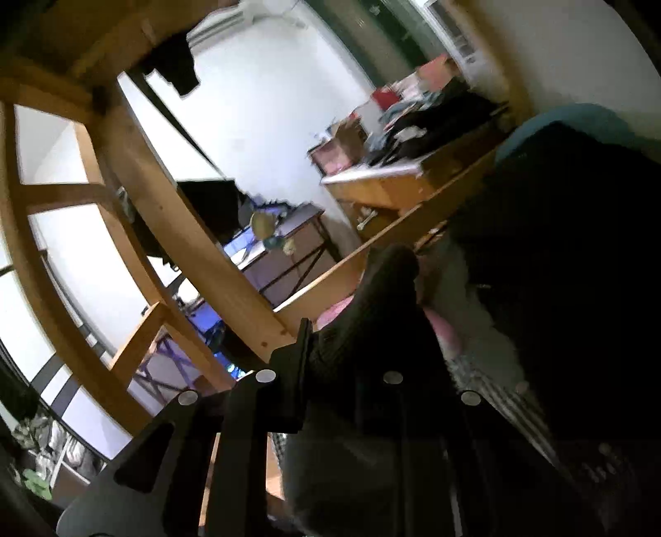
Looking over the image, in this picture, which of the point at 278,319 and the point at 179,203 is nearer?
the point at 179,203

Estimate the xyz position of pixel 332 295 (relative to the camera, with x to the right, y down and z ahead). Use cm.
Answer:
(1.2, 6.2, 58.4)

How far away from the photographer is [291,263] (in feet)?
5.24

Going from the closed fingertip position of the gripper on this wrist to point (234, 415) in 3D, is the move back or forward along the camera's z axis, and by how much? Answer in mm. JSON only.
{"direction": "back", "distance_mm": 68}

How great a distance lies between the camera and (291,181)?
1.66m

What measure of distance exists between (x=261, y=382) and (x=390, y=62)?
169.2 cm

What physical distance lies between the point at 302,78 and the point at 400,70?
28.46 inches

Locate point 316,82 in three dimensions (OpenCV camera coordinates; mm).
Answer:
(-78, -1324, 1453)

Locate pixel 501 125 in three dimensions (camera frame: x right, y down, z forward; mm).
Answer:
(606, -497, 618)

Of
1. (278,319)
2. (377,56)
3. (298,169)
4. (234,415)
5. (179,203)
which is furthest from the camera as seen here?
(298,169)

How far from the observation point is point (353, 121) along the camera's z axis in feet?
3.90

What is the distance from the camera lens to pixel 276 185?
1.66 metres

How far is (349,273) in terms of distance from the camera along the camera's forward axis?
1.909 ft

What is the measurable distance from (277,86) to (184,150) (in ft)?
2.61

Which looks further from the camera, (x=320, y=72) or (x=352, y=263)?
(x=320, y=72)

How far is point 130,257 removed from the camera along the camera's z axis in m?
0.33

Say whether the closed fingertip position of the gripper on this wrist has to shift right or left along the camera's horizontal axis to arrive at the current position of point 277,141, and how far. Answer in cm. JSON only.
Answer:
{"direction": "left", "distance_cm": 34.4}

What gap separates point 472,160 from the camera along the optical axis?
64.3 centimetres

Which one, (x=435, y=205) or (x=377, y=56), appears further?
(x=377, y=56)

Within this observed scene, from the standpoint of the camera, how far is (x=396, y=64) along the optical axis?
1.09 m

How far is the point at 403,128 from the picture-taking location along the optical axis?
0.76m

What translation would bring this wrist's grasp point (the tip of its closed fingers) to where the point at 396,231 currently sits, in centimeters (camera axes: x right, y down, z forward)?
(15.9, -12.0, 43.4)

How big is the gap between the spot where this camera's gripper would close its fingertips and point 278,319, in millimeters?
417

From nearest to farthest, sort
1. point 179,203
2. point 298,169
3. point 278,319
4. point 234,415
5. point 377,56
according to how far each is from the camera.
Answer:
point 234,415 < point 179,203 < point 278,319 < point 377,56 < point 298,169

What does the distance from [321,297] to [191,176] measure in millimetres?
1492

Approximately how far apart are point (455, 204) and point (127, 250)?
2.376 ft

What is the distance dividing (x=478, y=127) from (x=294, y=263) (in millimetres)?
1269
